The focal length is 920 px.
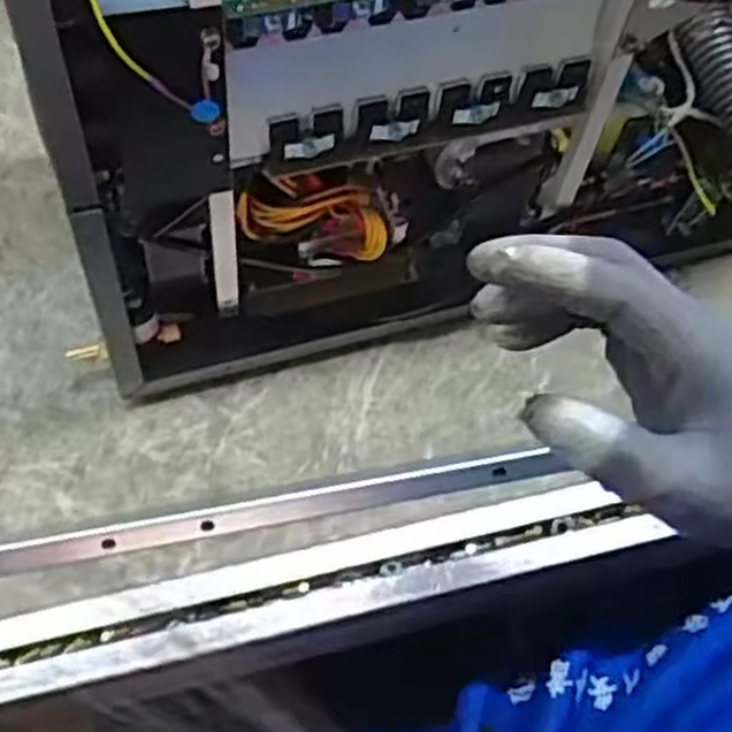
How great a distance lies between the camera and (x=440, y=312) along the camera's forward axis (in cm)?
58.0

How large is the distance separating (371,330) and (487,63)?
0.180 metres

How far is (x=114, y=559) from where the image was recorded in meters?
0.499

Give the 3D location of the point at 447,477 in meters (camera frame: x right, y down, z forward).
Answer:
(0.045, 0.060, 0.535)

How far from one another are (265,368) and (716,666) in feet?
1.061

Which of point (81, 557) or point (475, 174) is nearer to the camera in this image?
point (81, 557)

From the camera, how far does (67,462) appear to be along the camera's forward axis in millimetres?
525

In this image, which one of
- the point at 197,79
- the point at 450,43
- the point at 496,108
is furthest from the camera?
the point at 496,108

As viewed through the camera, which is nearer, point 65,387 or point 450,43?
point 450,43

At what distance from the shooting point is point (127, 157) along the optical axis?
43.0 cm

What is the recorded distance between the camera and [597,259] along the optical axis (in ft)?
1.105

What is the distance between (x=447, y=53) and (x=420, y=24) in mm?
31

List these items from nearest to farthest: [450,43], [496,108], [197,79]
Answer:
[197,79], [450,43], [496,108]

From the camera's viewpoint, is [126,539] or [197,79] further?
[126,539]

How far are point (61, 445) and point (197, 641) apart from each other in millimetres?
134

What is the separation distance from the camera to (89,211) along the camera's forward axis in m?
0.385

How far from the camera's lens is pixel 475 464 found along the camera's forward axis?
1.759 feet

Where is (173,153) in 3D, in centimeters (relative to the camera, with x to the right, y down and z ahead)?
(-9.3, -10.3, 43.0)

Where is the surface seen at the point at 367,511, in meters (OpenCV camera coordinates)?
(0.000, 0.077, 0.524)

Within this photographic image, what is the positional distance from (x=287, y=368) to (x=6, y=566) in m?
0.188

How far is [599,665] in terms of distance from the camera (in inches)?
24.15

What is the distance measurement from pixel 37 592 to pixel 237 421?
0.454ft

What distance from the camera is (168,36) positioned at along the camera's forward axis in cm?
35.7
